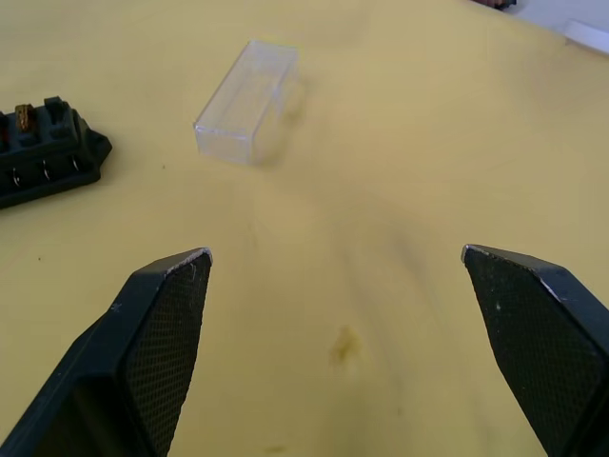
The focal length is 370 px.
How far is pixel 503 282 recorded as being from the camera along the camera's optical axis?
84 millimetres

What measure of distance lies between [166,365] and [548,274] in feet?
0.248

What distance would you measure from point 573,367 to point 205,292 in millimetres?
81

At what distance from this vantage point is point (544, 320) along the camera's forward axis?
0.069 m

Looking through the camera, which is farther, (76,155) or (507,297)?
(76,155)

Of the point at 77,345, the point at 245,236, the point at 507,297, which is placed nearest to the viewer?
the point at 77,345

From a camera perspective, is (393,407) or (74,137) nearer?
(393,407)

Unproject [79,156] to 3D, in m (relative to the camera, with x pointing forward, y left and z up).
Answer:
(0.192, 0.116, 0.035)

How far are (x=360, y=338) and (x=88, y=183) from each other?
0.165 meters

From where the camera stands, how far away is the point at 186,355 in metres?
0.082

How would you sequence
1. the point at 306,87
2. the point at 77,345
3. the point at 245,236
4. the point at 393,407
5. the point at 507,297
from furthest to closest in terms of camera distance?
the point at 306,87 → the point at 245,236 → the point at 393,407 → the point at 507,297 → the point at 77,345

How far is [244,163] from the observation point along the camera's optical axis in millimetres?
212

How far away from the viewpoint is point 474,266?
0.100 meters

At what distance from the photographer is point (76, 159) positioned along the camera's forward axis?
19.4 cm

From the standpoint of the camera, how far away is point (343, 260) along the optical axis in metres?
0.179

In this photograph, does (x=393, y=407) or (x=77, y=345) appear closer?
(x=77, y=345)

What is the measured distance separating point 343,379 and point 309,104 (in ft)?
0.556

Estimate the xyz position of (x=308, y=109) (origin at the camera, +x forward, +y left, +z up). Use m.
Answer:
(0.241, -0.003, 0.074)

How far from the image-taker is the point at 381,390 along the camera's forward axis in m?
0.146

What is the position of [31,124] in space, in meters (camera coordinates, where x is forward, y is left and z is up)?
(0.188, 0.138, 0.051)

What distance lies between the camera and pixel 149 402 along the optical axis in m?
0.063

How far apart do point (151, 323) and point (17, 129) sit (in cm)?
18.1
